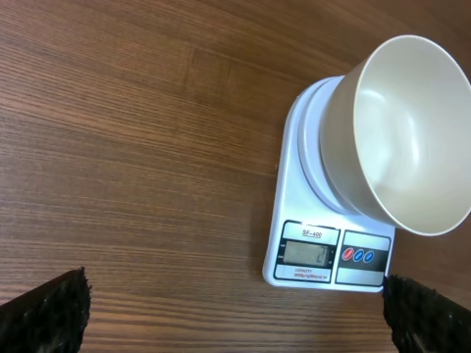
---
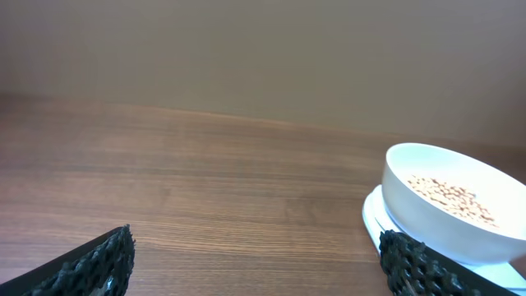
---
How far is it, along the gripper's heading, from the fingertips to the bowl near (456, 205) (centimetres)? 20.4
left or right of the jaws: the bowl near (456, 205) right
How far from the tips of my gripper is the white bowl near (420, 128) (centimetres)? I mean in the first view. 30.9
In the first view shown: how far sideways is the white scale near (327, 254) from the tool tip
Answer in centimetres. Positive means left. -8.2
